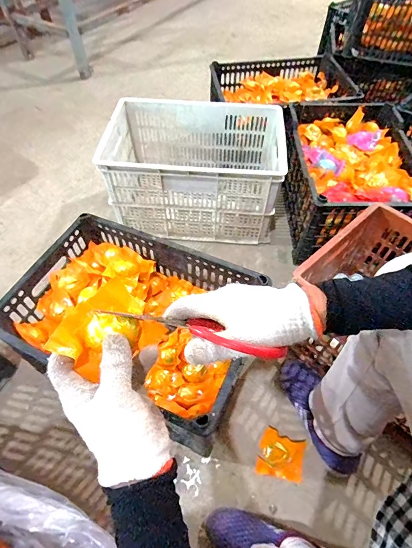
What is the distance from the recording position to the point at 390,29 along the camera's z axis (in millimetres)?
1116

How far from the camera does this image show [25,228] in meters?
1.031

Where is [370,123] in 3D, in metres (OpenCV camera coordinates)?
(0.485, -0.446, 0.976)

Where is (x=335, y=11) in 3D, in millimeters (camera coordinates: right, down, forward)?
(577, -1170, 1468)

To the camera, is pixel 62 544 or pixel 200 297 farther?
pixel 62 544

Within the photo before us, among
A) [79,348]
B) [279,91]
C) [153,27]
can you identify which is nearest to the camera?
[79,348]

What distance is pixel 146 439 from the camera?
0.270 m

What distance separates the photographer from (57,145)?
1.256 m

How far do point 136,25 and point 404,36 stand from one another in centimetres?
130.9

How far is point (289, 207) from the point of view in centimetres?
103.6

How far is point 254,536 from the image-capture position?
21.51 inches

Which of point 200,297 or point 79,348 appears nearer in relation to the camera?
point 79,348

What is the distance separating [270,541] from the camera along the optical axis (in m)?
0.531

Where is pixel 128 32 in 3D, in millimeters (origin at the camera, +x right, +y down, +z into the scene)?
(-416, -1296, 1771)

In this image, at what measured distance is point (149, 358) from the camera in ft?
1.066

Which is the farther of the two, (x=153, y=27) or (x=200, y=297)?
(x=153, y=27)

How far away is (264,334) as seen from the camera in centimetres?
30.5

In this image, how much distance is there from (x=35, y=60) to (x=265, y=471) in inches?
85.07

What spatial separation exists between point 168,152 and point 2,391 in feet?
2.697

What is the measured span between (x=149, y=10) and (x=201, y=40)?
0.300 meters

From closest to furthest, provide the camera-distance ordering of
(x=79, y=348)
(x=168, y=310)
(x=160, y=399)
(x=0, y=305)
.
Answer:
(x=79, y=348) < (x=168, y=310) < (x=0, y=305) < (x=160, y=399)

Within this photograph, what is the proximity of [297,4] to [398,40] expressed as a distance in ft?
4.900

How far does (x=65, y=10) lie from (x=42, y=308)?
1386 mm
